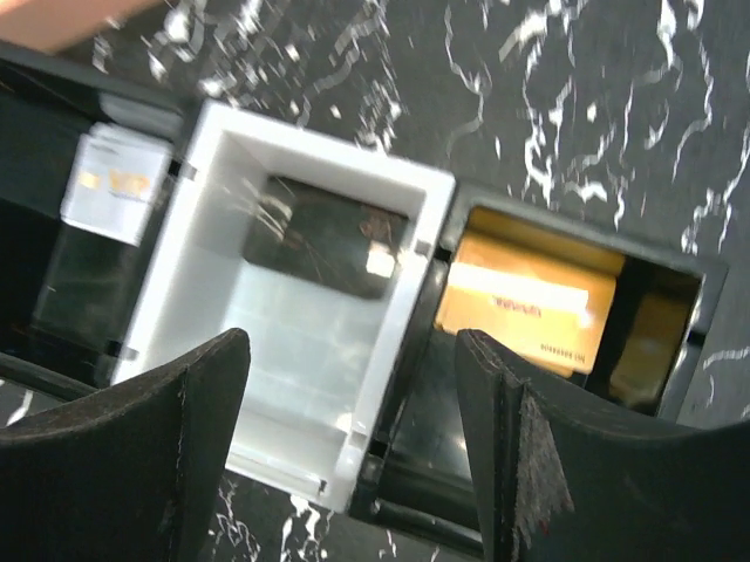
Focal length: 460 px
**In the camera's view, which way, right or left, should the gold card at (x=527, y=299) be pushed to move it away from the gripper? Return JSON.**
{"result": "right"}

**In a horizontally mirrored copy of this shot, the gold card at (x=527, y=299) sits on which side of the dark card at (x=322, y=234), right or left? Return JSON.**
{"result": "left"}

